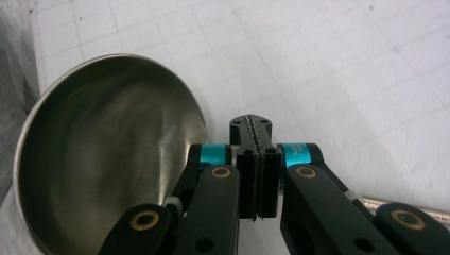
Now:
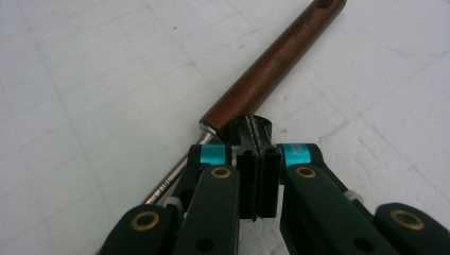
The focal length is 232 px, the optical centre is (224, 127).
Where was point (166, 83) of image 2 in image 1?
[372, 67]
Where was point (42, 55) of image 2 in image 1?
[242, 22]
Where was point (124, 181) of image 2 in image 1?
[344, 159]
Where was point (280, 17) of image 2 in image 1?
out of view
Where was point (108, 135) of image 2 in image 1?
[321, 111]
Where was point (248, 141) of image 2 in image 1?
on the gripper
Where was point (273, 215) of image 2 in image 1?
on the gripper
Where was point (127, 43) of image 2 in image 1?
[325, 18]
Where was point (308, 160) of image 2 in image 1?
on the gripper
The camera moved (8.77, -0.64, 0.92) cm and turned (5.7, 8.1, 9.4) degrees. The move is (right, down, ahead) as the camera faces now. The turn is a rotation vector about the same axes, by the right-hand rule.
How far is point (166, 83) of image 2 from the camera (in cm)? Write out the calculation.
Match in image 1: (372, 67)
Lens distortion: small
Corrected for the turn = (372, 67) rotated by (-5.7, -8.1, -9.4) degrees = (318, 76)
Disparity in x = 318 - 166 = 152 px
Pixels from centre = 318 - 224 = 94 px
Depth = (focal length * move right - pixels from centre * move ahead) / disparity = (232 * 8.77 - 94 * 0.92) / 152 = (2034.64 - 86.48) / 152 = 1948.16 / 152 = 12.8 cm
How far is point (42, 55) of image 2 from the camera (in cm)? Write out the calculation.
Match in image 1: (242, 22)
Lens distortion: small
Corrected for the turn = (242, 22) rotated by (-5.7, -8.1, -9.4) degrees = (194, 49)
Disparity in x = 194 - 42 = 152 px
Pixels from centre = 194 - 224 = -30 px
Depth = (focal length * move right - pixels from centre * move ahead) / disparity = (232 * 8.77 - (-30) * 0.92) / 152 = (2034.64 - (-27.6)) / 152 = 2062.24 / 152 = 13.6 cm
